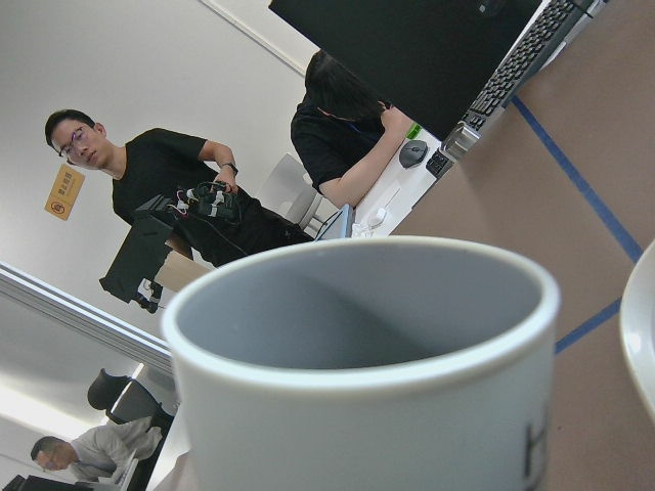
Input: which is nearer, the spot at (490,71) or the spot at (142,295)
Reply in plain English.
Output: The spot at (490,71) is closer.
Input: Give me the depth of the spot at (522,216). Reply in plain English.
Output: Looks like 50.6cm.
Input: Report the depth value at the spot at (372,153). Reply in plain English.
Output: Roughly 136.6cm.
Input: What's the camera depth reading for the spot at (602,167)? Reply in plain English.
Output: About 44.1cm.
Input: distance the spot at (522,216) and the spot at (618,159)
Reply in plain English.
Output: That's roughly 10.7cm.
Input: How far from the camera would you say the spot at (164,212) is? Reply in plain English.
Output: Roughly 157.7cm.
